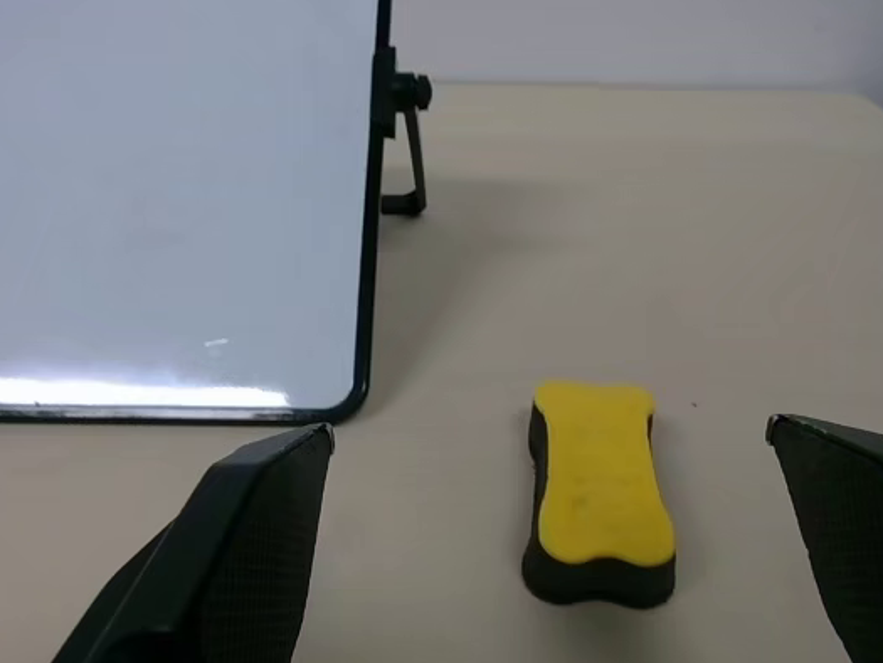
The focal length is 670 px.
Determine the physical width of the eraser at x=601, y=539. 3.4 centimetres
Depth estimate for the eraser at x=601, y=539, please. 16.9 centimetres
